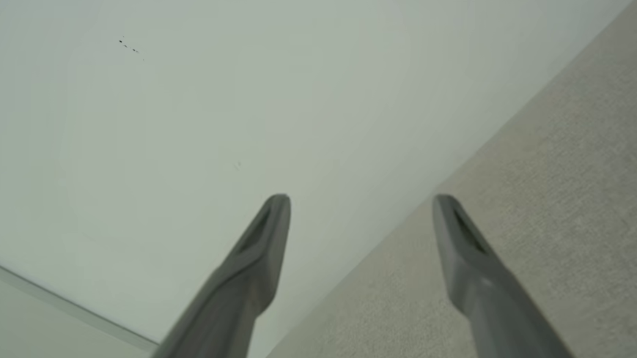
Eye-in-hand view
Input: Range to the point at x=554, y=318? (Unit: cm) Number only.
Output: 20
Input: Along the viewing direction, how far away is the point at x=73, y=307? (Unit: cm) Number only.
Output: 107
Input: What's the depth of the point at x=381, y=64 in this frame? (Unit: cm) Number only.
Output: 55
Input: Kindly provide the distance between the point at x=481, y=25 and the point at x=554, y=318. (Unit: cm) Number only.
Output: 43
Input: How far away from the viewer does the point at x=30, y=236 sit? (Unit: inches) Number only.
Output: 37
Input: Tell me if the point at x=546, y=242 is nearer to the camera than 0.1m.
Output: no
